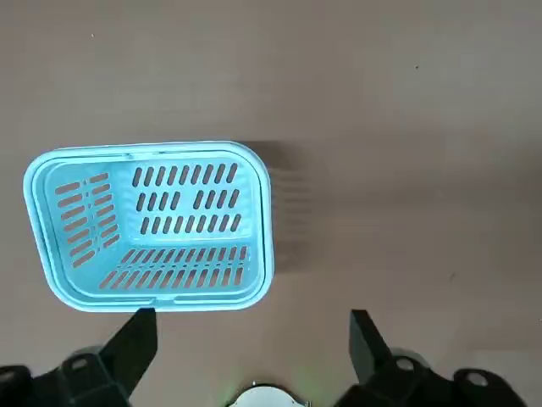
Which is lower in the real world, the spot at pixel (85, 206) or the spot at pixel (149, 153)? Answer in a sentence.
The spot at pixel (85, 206) is lower.
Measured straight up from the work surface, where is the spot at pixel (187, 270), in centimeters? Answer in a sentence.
It's 10.2 cm up.
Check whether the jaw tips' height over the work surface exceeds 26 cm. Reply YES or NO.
YES.
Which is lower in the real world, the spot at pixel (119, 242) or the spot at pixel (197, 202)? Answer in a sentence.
The spot at pixel (197, 202) is lower.
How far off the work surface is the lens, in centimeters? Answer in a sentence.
It's 58.7 cm up.
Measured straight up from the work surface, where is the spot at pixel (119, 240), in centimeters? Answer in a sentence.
It's 2.6 cm up.
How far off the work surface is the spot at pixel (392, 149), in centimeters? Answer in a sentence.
Its height is 0.0 cm.
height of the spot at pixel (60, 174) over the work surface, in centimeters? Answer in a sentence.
Its height is 14.6 cm.
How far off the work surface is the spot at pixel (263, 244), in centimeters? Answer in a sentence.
It's 17.7 cm up.
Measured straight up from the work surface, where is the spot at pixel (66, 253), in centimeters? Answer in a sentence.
Its height is 15.4 cm.
